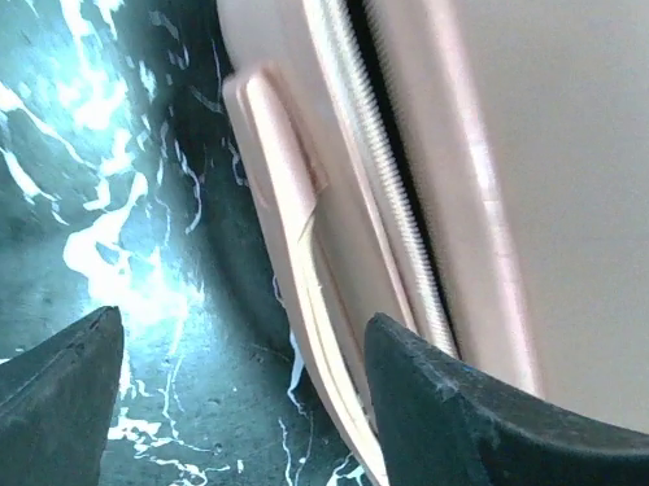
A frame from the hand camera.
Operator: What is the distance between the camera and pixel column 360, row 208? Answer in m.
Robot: 0.160 m
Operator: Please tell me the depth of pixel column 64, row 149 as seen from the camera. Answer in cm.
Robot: 21.4 cm
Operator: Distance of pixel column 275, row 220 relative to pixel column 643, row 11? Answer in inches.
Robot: 4.4 in
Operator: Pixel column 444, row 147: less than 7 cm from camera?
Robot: No
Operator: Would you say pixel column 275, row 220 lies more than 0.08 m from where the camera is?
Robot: Yes
